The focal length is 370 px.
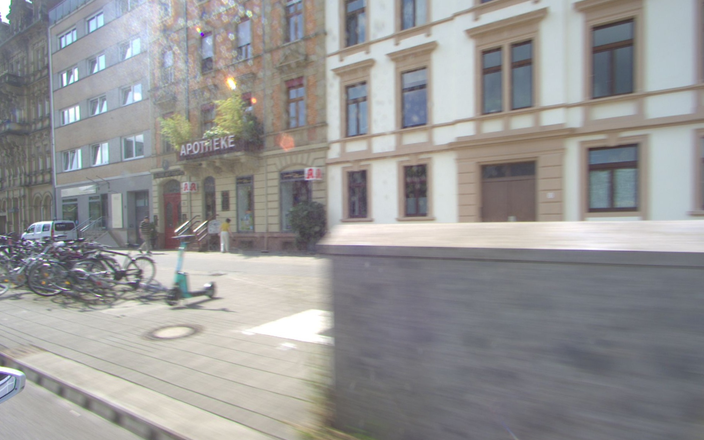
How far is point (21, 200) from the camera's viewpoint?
1296 inches

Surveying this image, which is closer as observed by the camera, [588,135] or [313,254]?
[588,135]

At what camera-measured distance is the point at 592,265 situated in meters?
1.74

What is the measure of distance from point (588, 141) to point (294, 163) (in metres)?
11.3

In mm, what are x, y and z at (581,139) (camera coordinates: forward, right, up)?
(11324, 6980, 2351)

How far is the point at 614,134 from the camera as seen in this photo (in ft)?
35.5

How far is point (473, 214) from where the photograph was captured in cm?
1278

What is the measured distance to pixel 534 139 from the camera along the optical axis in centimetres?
1175

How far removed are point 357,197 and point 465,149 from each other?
508 cm

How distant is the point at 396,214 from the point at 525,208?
460cm

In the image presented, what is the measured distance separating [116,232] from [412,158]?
2172cm

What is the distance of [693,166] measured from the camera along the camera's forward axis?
999 cm

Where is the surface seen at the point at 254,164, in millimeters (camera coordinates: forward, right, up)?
(17970, -4685, 2554)

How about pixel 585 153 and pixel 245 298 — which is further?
pixel 585 153

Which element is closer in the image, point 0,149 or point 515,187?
point 515,187

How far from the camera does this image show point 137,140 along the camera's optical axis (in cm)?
2467

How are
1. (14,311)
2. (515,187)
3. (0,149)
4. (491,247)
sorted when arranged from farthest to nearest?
1. (0,149)
2. (515,187)
3. (14,311)
4. (491,247)

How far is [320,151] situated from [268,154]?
2907 mm

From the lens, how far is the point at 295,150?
16831 mm

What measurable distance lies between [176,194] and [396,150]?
1436 centimetres

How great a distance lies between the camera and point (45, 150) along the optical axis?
1233 inches

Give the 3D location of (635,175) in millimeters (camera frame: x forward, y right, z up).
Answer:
(10826, 8261, 1240)

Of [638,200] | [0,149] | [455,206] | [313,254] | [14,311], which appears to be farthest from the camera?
[0,149]
